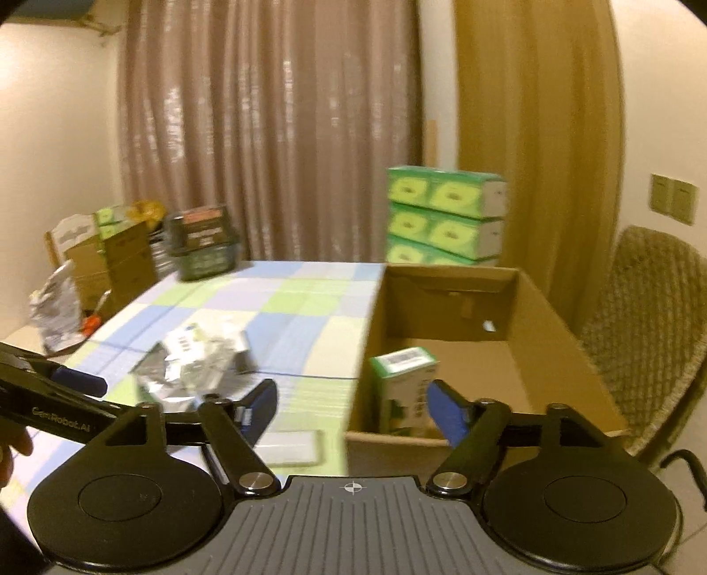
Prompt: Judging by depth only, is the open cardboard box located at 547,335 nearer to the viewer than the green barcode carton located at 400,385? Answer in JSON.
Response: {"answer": false}

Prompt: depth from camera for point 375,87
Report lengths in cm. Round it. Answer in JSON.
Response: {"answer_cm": 130}

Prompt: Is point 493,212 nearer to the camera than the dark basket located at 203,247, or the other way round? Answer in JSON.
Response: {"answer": "point 493,212"}

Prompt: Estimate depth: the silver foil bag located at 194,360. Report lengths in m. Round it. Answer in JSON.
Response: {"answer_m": 0.44}

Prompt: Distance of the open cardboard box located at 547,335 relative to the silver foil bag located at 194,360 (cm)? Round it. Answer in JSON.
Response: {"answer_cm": 47}

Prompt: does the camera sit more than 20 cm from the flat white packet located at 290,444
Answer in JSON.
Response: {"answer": true}

